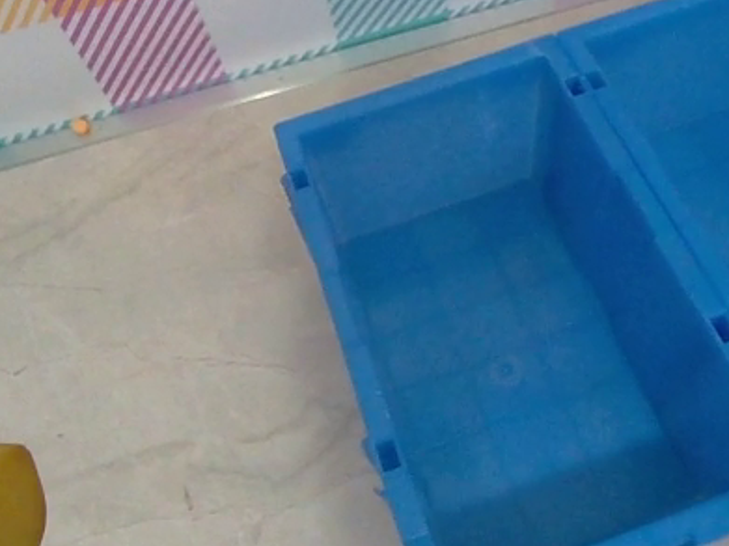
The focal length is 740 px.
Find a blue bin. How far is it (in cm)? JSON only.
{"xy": [578, 418], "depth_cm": 38.3}
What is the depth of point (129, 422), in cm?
40.9
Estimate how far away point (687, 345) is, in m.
0.316
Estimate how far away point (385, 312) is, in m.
0.425
